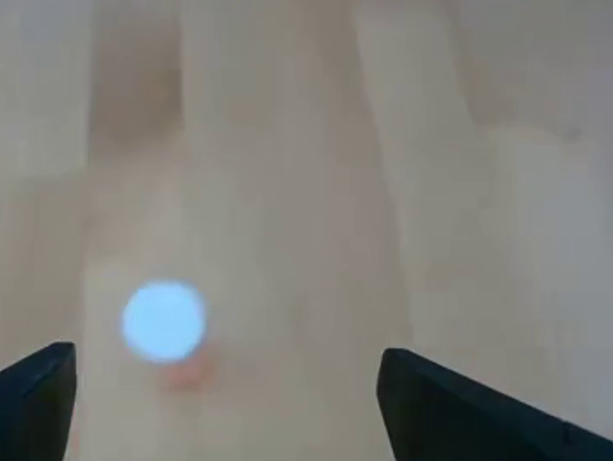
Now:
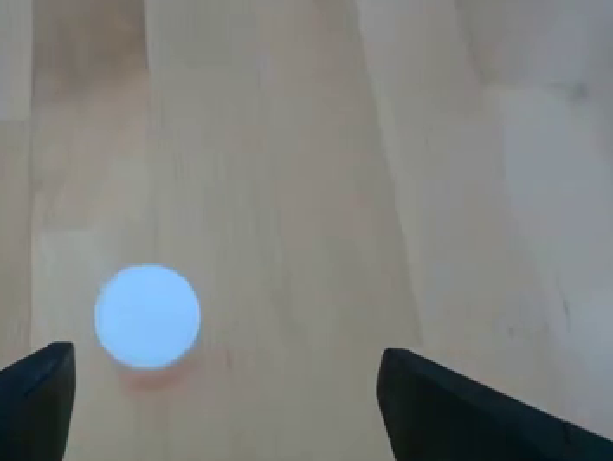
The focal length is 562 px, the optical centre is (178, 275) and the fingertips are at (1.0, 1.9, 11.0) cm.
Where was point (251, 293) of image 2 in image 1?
[264, 313]
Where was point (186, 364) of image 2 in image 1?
[205, 374]
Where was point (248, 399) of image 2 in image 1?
[259, 405]
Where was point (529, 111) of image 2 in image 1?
[524, 152]
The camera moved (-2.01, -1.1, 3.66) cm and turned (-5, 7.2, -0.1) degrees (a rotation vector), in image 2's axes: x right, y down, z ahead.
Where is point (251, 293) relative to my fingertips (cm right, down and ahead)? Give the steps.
In image 1: (264, 313)
Lens distortion: small
With the camera's turn undone = (264, 313) rotated by (5, -7.2, 0.1) degrees = (193, 264)
Shift in x = 193 - 251 = -58 px
Pixels from centre = 193 - 178 = 15 px
Depth = (focal length * move right - pixels from centre * move ahead) / shift = (562 * (-2.01) - 15 * 3.66) / (-58) = (-1129.62 - 54.9) / (-58) = -1184.52 / (-58) = 20.4 cm
Right of the camera = (x - centre x) * depth / focal length = (251 - 178) * 20.4 / 562 = 2.6 cm
Down from the camera = (y - centre y) * depth / focal length = (293 - 275) * 20.4 / 562 = 0.7 cm
From the fingertips = (right, down, depth) - fingertips = (2.6, 0.7, 20.4) - (1.0, 1.9, 11.0) = (1.6, -1.2, 9.4) cm
Between the fingers? no
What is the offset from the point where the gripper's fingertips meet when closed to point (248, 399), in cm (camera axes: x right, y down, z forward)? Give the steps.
In image 1: (259, 405)
Lens distortion: small
With the camera's turn undone = (259, 405) rotated by (5, -7.2, 0.1) degrees = (187, 353)
Shift in x = 187 - 248 = -61 px
Pixels from centre = 187 - 178 = 9 px
Depth = (focal length * move right - pixels from centre * move ahead) / shift = (562 * (-2.01) - 9 * 3.66) / (-61) = (-1129.62 - 32.94) / (-61) = -1162.56 / (-61) = 19.1 cm
Right of the camera = (x - centre x) * depth / focal length = (248 - 178) * 19.1 / 562 = 2.4 cm
Down from the camera = (y - centre y) * depth / focal length = (399 - 275) * 19.1 / 562 = 4.2 cm
From the fingertips = (right, down, depth) - fingertips = (2.4, 4.2, 19.1) - (1.0, 1.9, 11.0) = (1.4, 2.3, 8.1) cm
Between the fingers? no
